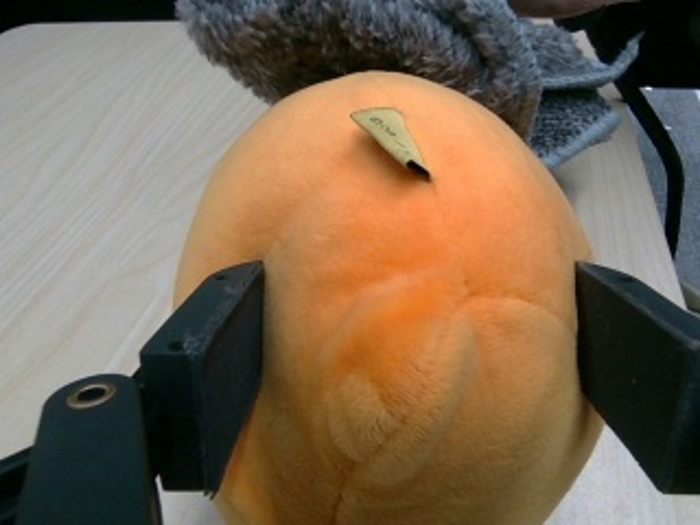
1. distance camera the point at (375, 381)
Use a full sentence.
From the lens, the point at (375, 381) is about 7.3 cm away.
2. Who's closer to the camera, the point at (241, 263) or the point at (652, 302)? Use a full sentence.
Between the point at (652, 302) and the point at (241, 263), the nearer to the camera turns out to be the point at (652, 302).
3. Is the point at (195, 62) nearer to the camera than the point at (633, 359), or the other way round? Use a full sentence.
Comparing the point at (633, 359) with the point at (195, 62), the nearer to the camera is the point at (633, 359).
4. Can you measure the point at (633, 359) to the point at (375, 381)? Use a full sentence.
The direct distance between the point at (633, 359) and the point at (375, 381) works out to 3.9 cm.
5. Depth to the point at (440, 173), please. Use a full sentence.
From the look of it, the point at (440, 173) is 8.1 cm from the camera.
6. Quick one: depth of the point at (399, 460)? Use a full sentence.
The camera sees the point at (399, 460) at a depth of 7.2 cm.
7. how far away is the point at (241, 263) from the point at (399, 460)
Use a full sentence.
A straight line from the point at (399, 460) to the point at (241, 263) would be 4.6 cm long.
